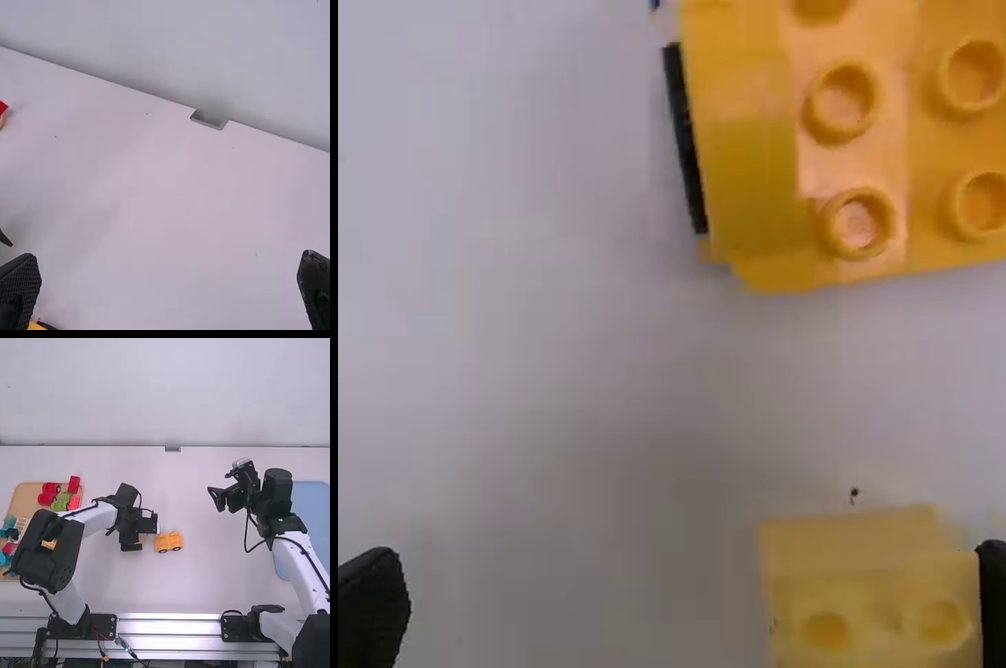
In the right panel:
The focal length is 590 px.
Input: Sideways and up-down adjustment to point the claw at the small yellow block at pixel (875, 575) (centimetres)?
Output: Right 2.7 centimeters, up 0.8 centimeters
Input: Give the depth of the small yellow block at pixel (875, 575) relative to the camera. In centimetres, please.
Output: 8.4 centimeters
